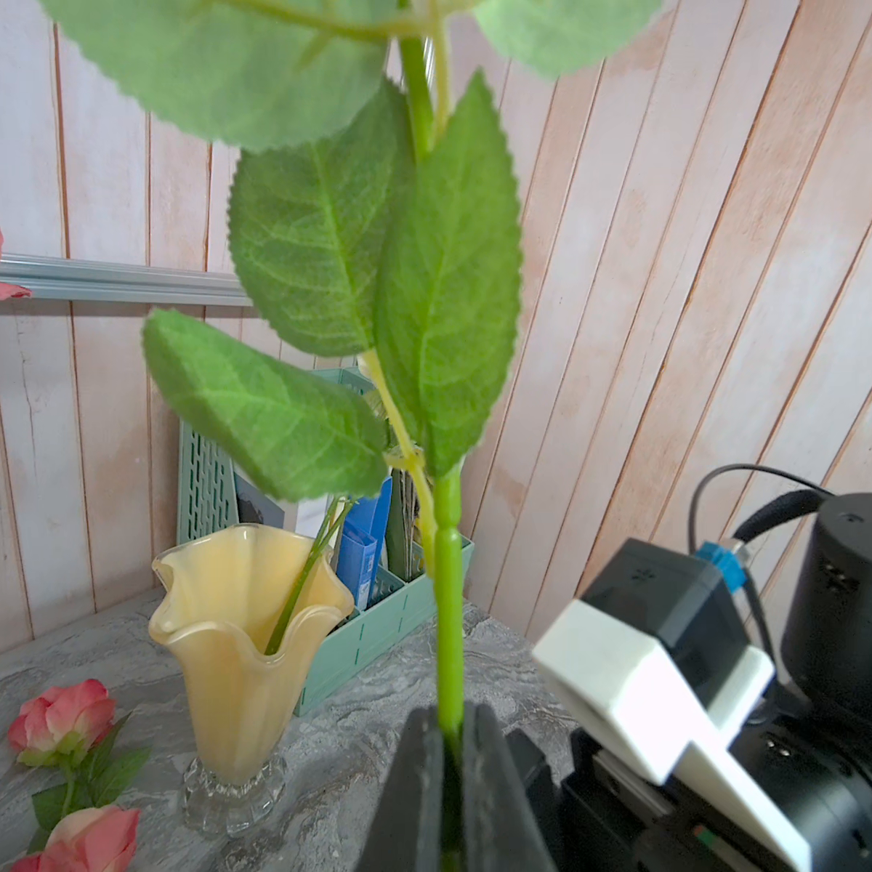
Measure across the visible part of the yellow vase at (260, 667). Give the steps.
Real size ≈ 23.7 cm
Opposite edges: (233, 526), (283, 782)
Size in pixels = √((283 − 233)² + (782 − 526)²) = 261 px
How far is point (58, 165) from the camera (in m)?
0.437
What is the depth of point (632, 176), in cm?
59.5
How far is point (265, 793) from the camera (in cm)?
43.6
